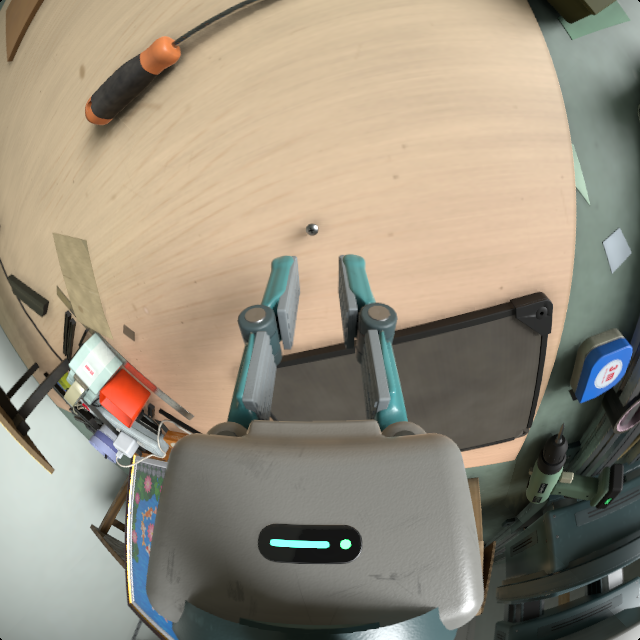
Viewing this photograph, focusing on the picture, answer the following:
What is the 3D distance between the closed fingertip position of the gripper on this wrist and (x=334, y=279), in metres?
0.071

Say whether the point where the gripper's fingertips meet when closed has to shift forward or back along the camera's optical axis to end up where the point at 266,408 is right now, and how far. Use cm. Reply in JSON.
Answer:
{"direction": "back", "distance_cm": 4.4}

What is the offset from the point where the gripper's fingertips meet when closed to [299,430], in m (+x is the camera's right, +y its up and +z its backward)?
(-0.004, -0.041, 0.075)

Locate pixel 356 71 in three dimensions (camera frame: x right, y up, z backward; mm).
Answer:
(22, 152, -116)

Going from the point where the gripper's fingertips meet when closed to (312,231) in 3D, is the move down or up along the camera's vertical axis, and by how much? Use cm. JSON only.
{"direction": "up", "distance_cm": 4.4}

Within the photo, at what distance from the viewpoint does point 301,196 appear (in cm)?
17.3

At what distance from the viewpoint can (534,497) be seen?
0.290m

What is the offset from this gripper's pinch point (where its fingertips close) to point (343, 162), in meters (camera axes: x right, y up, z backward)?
(0.016, 0.086, -0.018)

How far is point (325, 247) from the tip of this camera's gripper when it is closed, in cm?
6.7

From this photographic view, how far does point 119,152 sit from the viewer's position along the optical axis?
16.9 cm

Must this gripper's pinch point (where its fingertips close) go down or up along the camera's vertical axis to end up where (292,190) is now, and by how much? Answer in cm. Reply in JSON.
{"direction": "up", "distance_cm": 7.4}

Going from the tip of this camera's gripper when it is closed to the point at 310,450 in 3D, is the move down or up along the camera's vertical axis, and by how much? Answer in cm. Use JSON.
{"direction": "down", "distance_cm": 4.2}

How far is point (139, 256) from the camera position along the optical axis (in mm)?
231

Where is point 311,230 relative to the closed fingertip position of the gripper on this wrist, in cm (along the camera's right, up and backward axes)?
(-0.5, 4.4, -3.7)

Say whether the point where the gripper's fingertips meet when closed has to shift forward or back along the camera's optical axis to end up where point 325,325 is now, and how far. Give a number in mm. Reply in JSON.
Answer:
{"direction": "forward", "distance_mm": 94}

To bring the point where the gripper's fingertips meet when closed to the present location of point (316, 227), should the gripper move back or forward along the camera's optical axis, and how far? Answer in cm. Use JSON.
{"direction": "forward", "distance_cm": 3.7}

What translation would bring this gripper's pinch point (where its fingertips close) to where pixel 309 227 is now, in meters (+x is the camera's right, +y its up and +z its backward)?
(-0.006, 0.046, -0.037)
